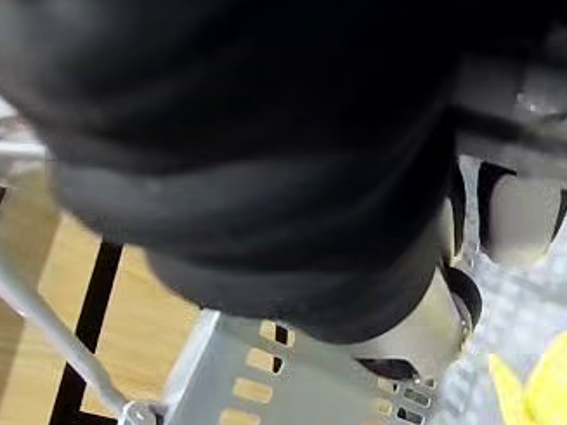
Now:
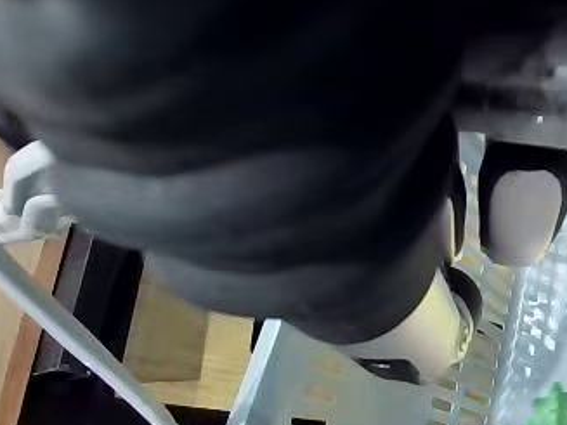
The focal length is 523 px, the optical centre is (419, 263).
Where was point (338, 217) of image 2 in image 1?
on the gripper
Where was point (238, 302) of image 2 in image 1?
on the gripper
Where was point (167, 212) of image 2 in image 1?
on the gripper
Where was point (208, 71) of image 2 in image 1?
on the gripper
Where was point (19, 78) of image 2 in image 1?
on the gripper
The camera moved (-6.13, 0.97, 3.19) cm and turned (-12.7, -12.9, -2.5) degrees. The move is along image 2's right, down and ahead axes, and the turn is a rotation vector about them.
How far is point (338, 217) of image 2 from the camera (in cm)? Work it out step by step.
Same point in image 1: it moves with the camera, so can't triangulate
Depth ≈ 6.0 cm
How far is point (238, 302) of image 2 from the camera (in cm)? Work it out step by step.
Same point in image 1: it moves with the camera, so can't triangulate
Depth ≈ 7.0 cm
